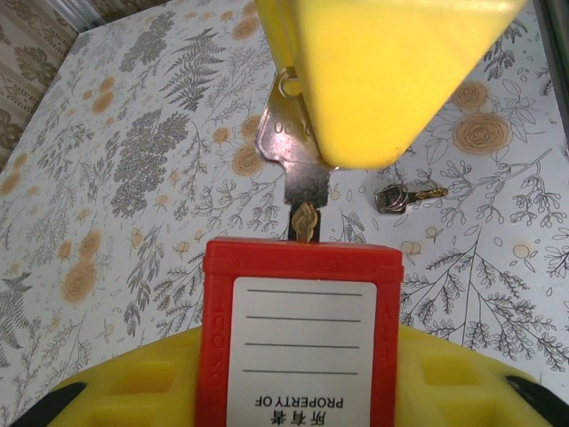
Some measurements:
The scene depth at the spot at pixel column 444, row 336 is 8 in.
Seen from the camera, of the key at pixel column 307, row 182 and the spot at pixel column 114, row 79 the further one is the spot at pixel column 114, row 79.
The spot at pixel column 86, row 179 lies at a distance from the small red padlock at pixel column 302, row 260 of about 18 in.
Measured from the camera, the spot at pixel column 306, row 181 is 3 in away.
The spot at pixel column 86, row 179 has a depth from the camera of 17 in.
A string stretched from the key at pixel column 307, row 182 to the spot at pixel column 292, row 320 would measure 1 in.
